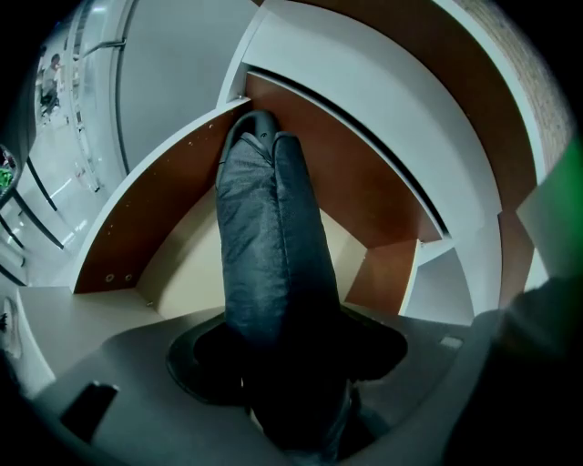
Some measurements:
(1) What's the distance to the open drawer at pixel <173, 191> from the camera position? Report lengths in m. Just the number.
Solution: 0.124
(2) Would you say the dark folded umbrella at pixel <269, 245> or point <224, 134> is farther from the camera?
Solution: point <224, 134>
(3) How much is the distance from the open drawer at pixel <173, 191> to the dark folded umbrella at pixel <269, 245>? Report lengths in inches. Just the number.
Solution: 5.4
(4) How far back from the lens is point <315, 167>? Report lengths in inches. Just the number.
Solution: 6.4
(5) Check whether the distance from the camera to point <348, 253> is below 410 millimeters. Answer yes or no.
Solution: yes
